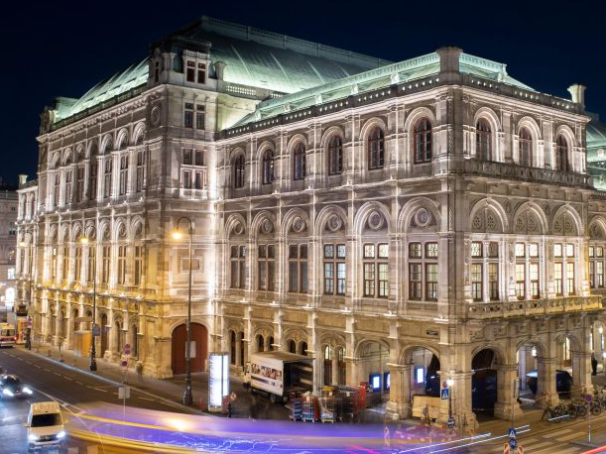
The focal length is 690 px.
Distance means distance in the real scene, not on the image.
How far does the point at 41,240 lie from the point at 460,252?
5624 cm

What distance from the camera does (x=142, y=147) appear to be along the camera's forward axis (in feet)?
196

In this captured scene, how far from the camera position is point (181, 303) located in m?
56.0

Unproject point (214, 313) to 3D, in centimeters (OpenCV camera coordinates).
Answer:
(-707, 699, 5690)

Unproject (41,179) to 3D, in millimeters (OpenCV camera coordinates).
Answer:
(-29432, -5393, 80394)

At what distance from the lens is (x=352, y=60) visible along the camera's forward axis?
238 feet

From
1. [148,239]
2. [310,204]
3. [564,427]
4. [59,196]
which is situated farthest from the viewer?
[59,196]

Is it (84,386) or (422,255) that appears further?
(84,386)

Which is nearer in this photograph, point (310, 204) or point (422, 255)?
point (422, 255)

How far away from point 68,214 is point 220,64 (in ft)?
82.0

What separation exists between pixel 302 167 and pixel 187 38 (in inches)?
669

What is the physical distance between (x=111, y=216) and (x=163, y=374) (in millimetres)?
16725

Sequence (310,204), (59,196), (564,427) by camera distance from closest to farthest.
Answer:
(564,427) < (310,204) < (59,196)

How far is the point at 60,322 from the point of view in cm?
7325

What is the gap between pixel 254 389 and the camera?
4598cm

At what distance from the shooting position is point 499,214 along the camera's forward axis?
40338mm

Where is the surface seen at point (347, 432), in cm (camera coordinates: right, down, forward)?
(234, 1064, 3609)

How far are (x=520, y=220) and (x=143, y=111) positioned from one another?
33.9 metres

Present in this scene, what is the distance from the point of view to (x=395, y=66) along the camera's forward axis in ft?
151

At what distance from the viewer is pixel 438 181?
38.6 m

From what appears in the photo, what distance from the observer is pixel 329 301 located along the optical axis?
45984 mm

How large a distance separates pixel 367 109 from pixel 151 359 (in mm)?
27009

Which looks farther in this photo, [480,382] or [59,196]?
[59,196]
